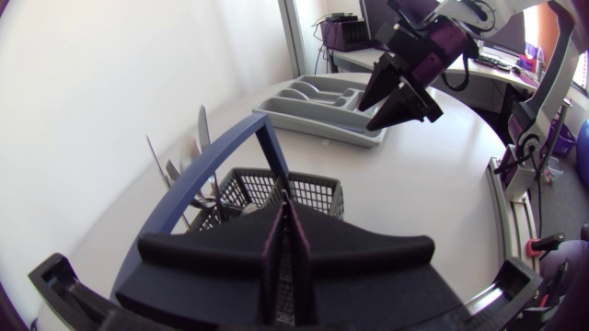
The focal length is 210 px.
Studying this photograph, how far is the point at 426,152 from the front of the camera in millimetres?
384

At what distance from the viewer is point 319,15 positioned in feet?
5.14

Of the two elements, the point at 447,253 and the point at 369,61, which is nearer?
the point at 447,253

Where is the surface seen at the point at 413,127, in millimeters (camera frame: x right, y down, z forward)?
(327, -58, 461)

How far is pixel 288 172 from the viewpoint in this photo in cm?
25.5

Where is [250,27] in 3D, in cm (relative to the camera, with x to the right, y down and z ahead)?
(-17.3, -60.9, 89.6)

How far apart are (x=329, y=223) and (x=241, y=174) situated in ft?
0.74

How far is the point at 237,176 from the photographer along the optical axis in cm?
28.1

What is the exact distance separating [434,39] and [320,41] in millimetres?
1357

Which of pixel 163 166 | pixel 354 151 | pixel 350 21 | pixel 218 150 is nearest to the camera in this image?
pixel 218 150

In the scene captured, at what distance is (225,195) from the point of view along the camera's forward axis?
0.26 meters

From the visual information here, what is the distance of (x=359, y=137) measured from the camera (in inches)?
16.44

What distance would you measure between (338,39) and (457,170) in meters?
1.09

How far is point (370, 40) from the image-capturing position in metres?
1.16

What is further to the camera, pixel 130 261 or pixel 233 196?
pixel 233 196

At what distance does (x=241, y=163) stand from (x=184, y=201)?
37.5cm

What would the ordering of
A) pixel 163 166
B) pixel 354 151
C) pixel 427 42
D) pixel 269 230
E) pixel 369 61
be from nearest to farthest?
pixel 269 230 → pixel 427 42 → pixel 354 151 → pixel 163 166 → pixel 369 61

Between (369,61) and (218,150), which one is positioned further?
(369,61)

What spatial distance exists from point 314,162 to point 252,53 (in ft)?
2.47

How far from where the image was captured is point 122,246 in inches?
12.85

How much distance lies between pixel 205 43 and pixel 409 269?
0.87 meters

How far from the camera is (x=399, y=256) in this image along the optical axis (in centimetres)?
3.7

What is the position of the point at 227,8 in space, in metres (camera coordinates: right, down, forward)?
(-0.256, -0.625, 0.744)
